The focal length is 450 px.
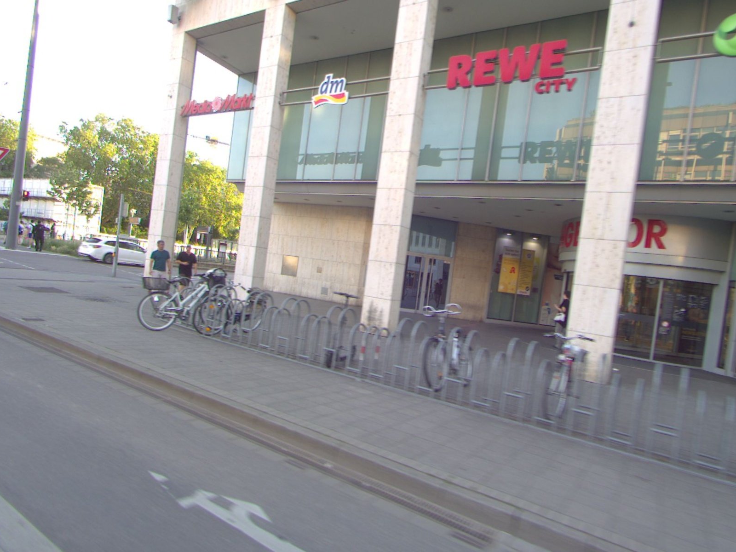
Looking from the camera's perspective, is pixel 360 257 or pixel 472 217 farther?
pixel 360 257

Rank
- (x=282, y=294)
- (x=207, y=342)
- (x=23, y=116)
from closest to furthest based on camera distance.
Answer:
1. (x=207, y=342)
2. (x=282, y=294)
3. (x=23, y=116)

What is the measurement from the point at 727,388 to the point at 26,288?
17.9m

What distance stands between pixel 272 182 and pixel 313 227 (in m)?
6.51

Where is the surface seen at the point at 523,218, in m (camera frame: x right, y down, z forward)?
(5.79, -2.05, 16.78)

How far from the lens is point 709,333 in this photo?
41.5 ft

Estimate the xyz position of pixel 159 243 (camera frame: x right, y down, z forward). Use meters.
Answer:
(-7.69, -1.16, 17.18)

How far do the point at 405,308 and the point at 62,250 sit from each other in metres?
22.9

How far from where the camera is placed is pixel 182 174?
1804cm

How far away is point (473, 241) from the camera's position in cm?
2016

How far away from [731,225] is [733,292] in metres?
3.43

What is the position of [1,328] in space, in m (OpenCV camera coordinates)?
(-5.99, 0.83, 7.66)

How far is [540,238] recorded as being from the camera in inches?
860

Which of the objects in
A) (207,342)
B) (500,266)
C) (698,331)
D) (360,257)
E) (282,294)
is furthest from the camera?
(500,266)

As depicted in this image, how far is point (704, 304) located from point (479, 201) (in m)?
7.11

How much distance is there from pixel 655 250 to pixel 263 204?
38.5ft

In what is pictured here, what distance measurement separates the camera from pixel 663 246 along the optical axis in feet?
41.6

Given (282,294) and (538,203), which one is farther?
(282,294)

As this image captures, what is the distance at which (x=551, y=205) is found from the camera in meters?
13.7

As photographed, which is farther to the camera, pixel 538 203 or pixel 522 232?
pixel 522 232

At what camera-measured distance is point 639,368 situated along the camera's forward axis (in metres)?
11.3

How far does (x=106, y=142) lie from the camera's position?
80080 millimetres

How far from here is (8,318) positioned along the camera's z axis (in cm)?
798
